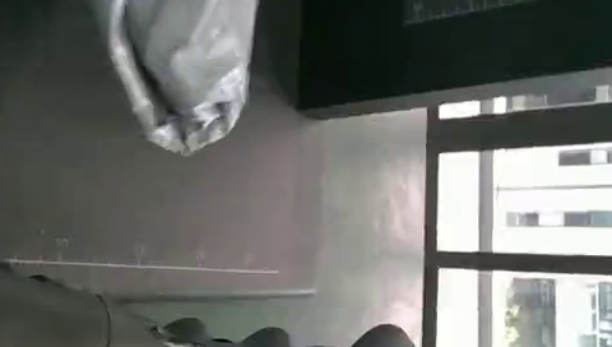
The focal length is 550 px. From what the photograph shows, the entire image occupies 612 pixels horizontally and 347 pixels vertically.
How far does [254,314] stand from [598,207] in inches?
87.82

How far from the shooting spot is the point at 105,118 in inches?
10.64

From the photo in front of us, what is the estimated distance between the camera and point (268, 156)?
1.304ft

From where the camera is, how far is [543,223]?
237.0 centimetres

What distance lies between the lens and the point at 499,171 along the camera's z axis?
2515 millimetres

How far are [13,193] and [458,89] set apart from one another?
0.892ft

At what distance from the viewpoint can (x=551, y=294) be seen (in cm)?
228.2

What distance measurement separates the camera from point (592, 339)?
7.125 ft

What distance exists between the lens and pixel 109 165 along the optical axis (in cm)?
27.1

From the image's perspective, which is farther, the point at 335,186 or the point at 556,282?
the point at 556,282

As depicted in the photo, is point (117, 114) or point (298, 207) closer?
point (117, 114)

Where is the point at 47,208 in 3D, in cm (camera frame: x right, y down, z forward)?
(-11.6, 1.6, 24.1)

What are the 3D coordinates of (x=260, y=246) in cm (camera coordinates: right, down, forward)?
(-3.2, 5.2, 38.6)

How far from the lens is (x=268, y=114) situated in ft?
1.31

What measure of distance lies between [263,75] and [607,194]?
2.26 meters

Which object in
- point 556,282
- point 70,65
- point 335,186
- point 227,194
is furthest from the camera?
point 556,282

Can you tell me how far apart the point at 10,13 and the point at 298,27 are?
0.816ft
